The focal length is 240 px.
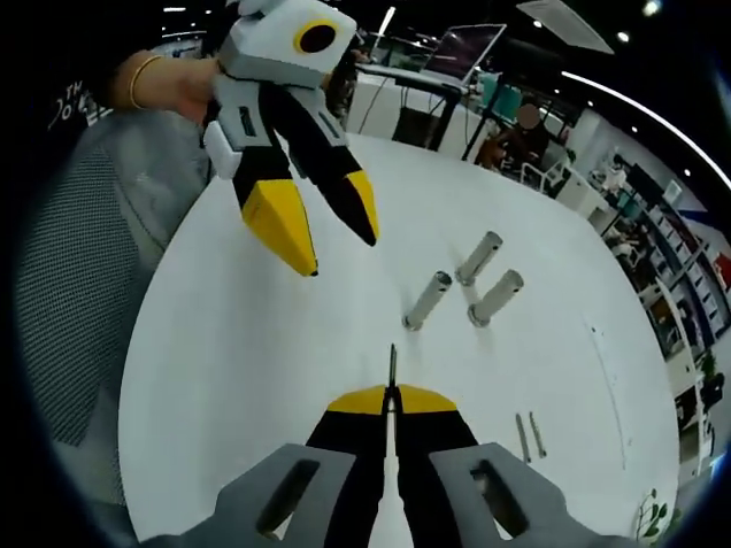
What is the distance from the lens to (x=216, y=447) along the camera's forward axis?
0.347 ft

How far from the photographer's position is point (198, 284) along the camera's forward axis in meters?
0.18

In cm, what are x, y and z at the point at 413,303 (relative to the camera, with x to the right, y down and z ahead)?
(4.3, 2.7, 21.7)

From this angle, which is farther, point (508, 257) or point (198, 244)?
point (508, 257)

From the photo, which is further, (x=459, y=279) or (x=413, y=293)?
(x=459, y=279)

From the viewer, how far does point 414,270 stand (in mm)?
244

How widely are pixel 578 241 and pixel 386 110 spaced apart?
5.704 feet

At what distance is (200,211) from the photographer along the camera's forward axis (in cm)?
23.1

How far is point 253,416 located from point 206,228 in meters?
0.20

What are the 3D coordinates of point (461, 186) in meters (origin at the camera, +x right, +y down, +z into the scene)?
(0.179, -0.167, 0.415)

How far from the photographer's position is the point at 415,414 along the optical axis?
79mm

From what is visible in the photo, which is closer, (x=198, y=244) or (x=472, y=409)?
(x=472, y=409)

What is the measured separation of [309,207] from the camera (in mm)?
273

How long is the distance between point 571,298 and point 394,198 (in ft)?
1.08

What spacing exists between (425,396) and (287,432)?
98 millimetres

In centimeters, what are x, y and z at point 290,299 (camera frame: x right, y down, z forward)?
(-6.2, 2.0, 19.2)

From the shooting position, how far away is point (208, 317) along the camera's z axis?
16.3 centimetres

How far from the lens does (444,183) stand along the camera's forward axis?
40.4 centimetres

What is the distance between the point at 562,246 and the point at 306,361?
541 millimetres

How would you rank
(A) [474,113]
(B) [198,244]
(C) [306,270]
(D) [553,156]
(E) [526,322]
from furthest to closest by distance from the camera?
(D) [553,156] > (A) [474,113] > (E) [526,322] > (B) [198,244] > (C) [306,270]

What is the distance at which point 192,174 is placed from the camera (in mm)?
245

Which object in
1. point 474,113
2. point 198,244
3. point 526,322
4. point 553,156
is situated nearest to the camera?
point 198,244

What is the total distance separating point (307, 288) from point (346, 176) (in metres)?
0.10
